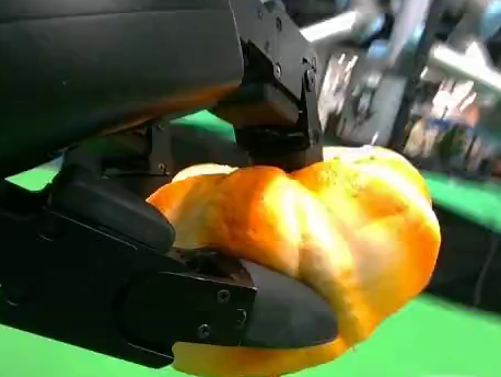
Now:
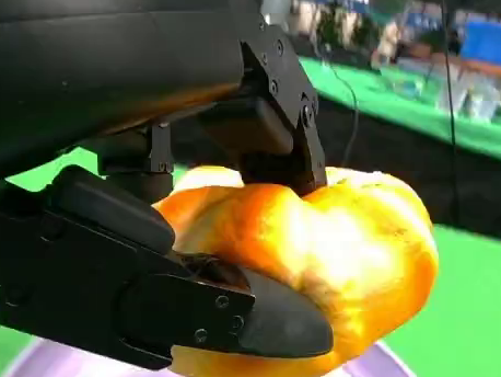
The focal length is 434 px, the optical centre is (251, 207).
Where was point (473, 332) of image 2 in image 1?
out of view
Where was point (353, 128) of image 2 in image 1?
[490, 249]
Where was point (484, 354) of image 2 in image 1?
out of view
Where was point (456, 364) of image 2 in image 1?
out of view
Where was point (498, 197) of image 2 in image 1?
out of view
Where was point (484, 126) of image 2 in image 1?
out of view
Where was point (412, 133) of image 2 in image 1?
out of view
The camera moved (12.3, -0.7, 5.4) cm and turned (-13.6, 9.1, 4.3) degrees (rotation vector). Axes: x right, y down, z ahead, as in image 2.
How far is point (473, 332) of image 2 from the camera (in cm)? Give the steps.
Same point in image 1: out of view, so can't triangulate
Depth by eye ~ 31.3 cm
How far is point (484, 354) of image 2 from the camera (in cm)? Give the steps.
Same point in image 1: out of view, so can't triangulate
Depth by eye ~ 29.1 cm
